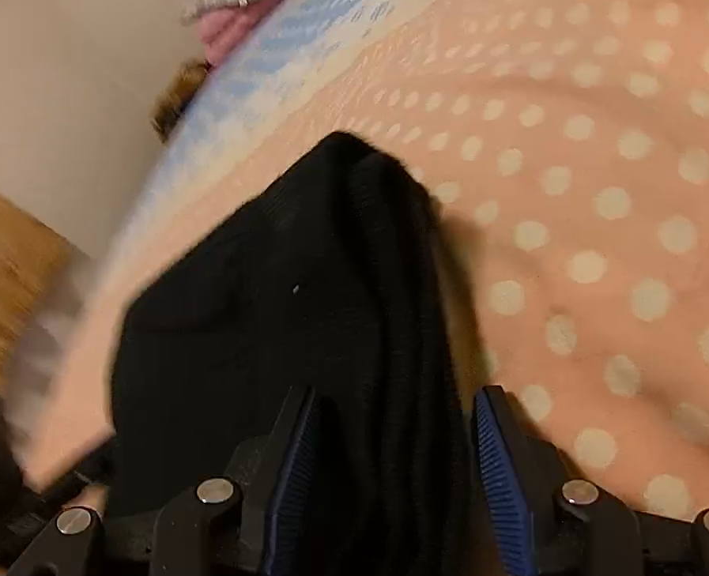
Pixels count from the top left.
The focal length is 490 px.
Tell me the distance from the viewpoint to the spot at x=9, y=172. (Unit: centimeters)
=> ~158.8 centimeters
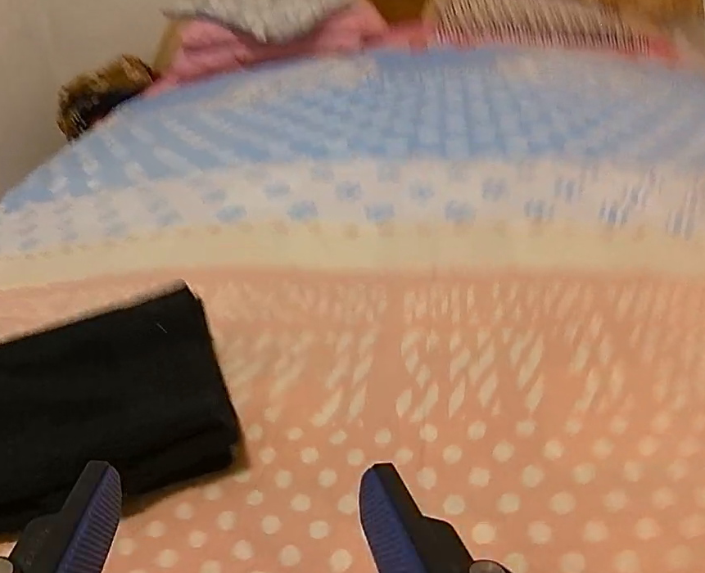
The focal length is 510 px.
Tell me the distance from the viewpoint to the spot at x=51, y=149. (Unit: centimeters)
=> ~173.5 centimeters
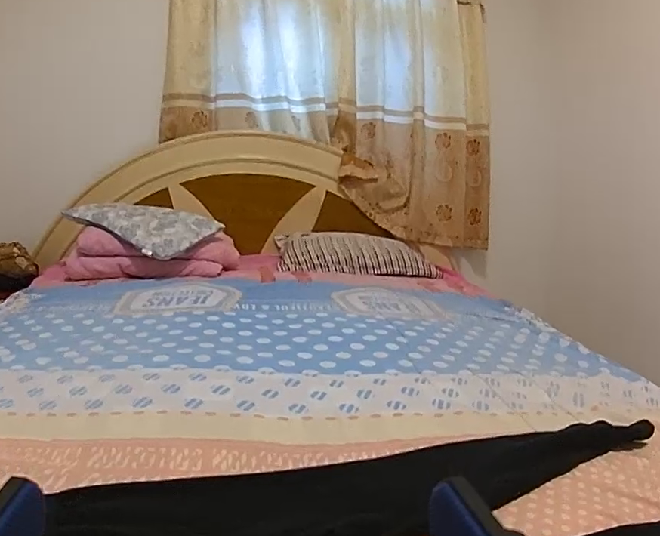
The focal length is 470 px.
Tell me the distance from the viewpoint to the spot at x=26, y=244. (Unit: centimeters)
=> ~173.3 centimeters
